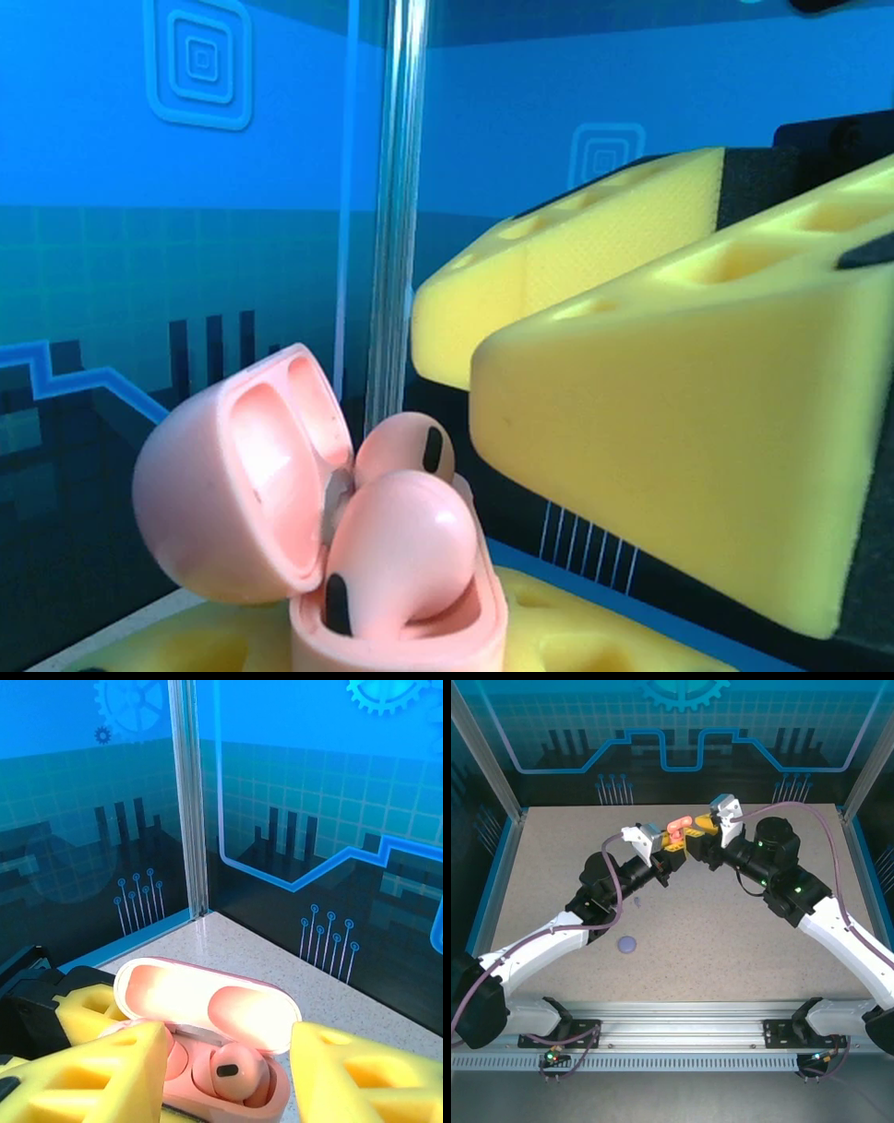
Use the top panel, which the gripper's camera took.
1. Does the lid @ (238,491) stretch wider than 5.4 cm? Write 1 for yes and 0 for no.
0
